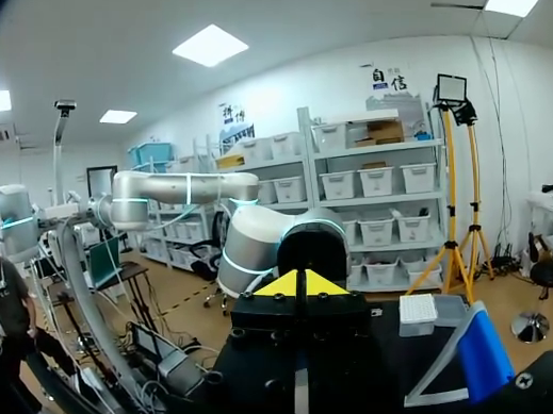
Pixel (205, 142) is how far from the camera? Looks like 3.145 m.
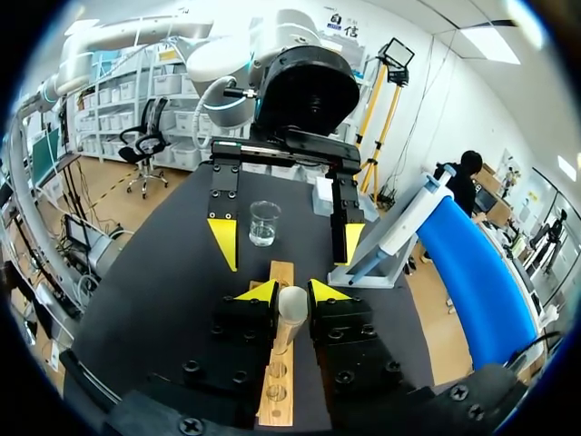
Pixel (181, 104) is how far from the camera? Looks like 1.813 m.
